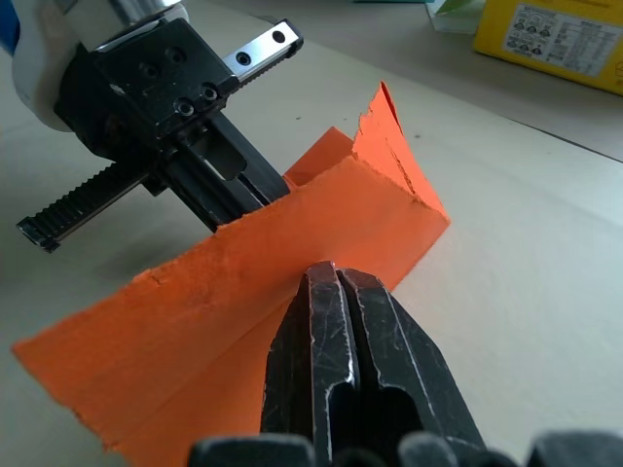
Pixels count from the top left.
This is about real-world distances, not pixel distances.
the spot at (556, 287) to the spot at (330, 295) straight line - 4.9 inches
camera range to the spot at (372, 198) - 4.5 inches
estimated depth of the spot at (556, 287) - 6.0 inches
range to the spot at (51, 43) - 4.6 inches
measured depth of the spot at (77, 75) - 4.8 inches
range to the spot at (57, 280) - 5.9 inches
